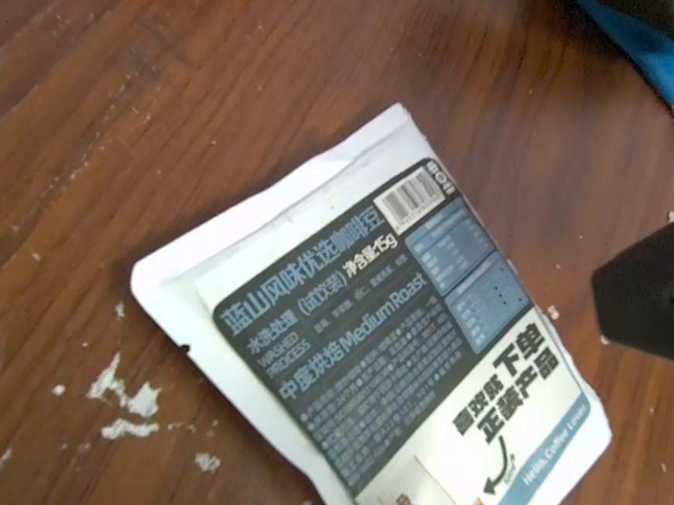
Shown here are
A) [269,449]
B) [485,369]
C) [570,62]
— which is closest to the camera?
[269,449]

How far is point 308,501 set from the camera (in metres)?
0.127

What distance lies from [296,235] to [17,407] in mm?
71

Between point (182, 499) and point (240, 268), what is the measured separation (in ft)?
0.171

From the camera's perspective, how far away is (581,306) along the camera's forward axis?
0.176m

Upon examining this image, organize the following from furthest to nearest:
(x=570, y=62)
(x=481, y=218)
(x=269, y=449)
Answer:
(x=570, y=62) > (x=481, y=218) > (x=269, y=449)

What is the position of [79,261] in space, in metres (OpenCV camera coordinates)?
(-0.058, 0.003, 0.127)

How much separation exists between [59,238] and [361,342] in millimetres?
75

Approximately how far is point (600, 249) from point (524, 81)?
0.067 meters

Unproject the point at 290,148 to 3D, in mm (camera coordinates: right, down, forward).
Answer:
(-12, -27, 153)

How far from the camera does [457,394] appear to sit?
144 mm

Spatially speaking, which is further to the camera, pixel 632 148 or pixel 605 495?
pixel 632 148

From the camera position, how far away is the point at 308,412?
0.129 metres

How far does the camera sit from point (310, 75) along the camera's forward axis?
0.162 m

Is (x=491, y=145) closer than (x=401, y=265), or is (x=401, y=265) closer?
(x=401, y=265)

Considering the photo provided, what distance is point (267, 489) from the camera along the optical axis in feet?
0.412

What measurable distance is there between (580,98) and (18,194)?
193mm

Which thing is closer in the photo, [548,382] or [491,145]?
[548,382]

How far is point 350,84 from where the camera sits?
16.7 cm

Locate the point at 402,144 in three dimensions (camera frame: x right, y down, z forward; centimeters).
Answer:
(2.2, -3.1, 16.4)

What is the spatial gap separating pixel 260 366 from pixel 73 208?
2.17 inches

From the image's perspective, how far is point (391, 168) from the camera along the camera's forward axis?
0.524 feet

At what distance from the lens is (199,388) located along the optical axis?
12.7cm
